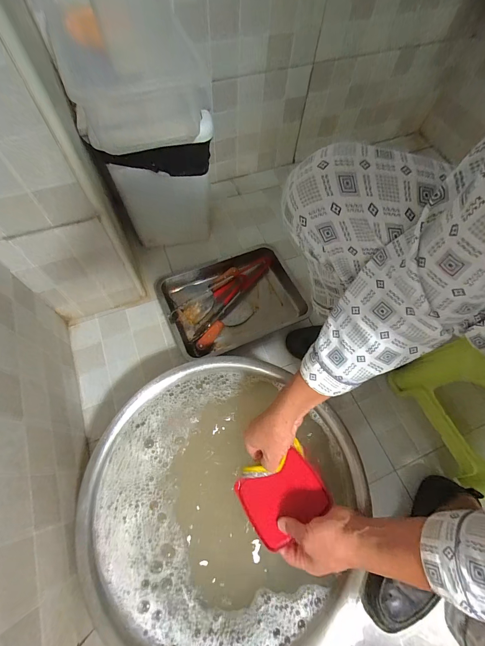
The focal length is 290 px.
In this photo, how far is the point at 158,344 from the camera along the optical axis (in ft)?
2.41

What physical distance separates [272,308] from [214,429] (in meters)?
0.39

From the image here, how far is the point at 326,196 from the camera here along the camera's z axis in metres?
0.31

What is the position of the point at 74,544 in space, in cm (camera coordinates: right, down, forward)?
(-26.2, 34.5, 45.2)

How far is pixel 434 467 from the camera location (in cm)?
62.6

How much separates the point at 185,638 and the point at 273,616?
0.411 ft

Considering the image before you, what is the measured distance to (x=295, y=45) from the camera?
82.9 cm

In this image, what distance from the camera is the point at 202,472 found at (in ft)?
1.62

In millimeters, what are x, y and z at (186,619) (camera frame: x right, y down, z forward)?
(-79, 419, 410)

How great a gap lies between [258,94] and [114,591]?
115.5 centimetres

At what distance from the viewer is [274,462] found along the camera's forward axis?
0.45 metres

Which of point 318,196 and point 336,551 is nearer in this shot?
point 318,196

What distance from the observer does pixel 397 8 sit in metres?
0.79

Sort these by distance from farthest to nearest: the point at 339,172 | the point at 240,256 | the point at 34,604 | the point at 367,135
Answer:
the point at 367,135, the point at 240,256, the point at 34,604, the point at 339,172

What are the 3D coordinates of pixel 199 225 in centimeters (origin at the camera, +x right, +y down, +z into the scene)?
(-12.4, -28.4, 84.3)

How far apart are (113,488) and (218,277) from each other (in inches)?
21.33

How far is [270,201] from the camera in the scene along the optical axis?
0.99 metres

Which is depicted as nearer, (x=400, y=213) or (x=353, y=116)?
(x=400, y=213)

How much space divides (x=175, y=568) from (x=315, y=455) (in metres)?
0.27

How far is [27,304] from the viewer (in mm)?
578

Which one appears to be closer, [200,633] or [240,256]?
[200,633]

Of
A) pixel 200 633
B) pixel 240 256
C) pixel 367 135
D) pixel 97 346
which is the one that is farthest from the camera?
pixel 367 135

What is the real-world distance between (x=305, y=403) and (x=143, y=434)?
29.0cm
